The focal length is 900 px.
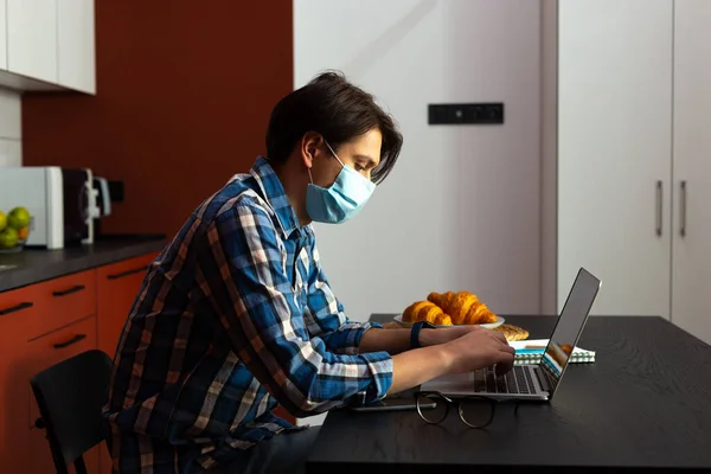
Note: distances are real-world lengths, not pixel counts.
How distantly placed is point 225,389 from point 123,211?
8.29 ft

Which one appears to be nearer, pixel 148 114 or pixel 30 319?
pixel 30 319

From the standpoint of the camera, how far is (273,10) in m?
3.73

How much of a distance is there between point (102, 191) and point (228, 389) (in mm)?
2245

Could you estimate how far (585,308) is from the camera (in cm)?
144

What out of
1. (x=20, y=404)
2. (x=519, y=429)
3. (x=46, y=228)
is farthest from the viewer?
(x=46, y=228)

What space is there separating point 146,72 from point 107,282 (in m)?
1.12

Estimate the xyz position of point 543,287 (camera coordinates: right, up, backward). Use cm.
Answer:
(78, -21, -371)

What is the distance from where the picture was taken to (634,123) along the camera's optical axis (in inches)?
131

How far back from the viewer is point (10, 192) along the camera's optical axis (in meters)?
3.17

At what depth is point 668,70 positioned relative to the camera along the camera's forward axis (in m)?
3.29

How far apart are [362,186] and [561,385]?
0.50 metres

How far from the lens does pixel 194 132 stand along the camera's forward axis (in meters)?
3.79

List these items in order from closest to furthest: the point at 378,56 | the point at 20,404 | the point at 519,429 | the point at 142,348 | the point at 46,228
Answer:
the point at 519,429
the point at 142,348
the point at 20,404
the point at 46,228
the point at 378,56

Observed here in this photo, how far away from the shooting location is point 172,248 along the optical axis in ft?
4.87

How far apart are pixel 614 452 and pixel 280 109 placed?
0.85 meters

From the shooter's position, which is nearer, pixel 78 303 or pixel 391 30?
pixel 78 303

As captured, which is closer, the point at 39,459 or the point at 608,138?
the point at 39,459

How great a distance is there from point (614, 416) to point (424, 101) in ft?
8.29

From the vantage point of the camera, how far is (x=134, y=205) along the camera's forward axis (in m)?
3.82

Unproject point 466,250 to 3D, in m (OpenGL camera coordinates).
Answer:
(0.46, -0.06, -3.73)

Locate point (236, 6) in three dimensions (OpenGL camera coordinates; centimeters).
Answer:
(-50, 96, -374)

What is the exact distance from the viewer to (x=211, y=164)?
3797mm
